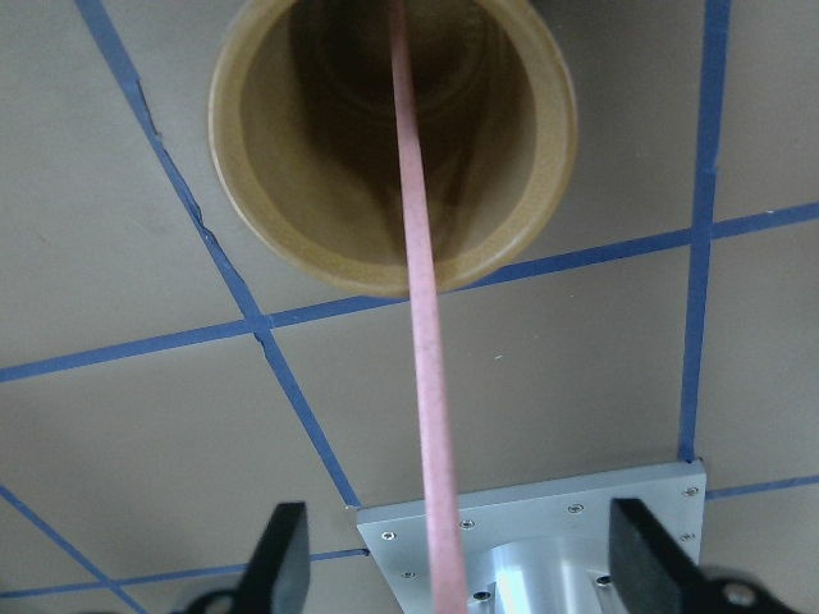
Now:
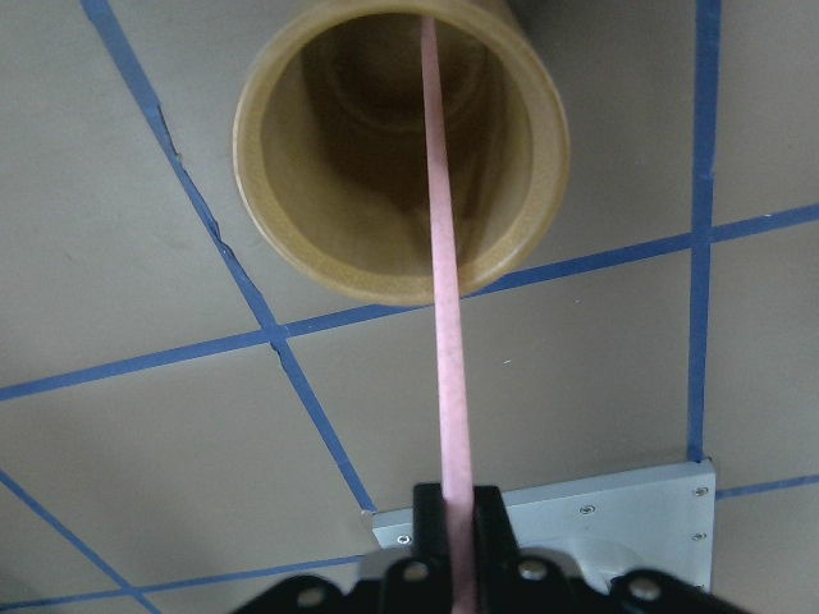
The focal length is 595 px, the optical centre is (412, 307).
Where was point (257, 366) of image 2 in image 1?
[239, 357]
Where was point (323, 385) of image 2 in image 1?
[308, 378]
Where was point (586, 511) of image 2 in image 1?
[574, 509]
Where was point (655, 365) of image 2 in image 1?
[650, 363]
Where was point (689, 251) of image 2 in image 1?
[688, 247]
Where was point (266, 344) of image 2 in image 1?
[249, 335]
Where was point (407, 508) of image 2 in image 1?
[391, 506]
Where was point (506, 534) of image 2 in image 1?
on the gripper
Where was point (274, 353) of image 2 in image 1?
[257, 344]
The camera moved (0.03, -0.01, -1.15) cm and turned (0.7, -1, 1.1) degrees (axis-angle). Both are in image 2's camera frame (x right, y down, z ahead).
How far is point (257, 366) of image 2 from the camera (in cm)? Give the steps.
Same point in image 1: (239, 357)
Lens distortion: small
Corrected for the turn = (239, 357) rotated by (-0.7, 1, -1.1) degrees = (251, 367)
Disparity in x = 251 - 257 = -6 px, too small to triangulate
Depth by eye ≈ 36.1 cm
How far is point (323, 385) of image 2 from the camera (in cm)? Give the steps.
Same point in image 1: (308, 378)
Lens distortion: small
Corrected for the turn = (308, 378) rotated by (-0.7, 1, -1.1) degrees = (320, 387)
Disparity in x = 320 - 323 = -3 px, too small to triangulate
Depth by eye ≈ 37.1 cm
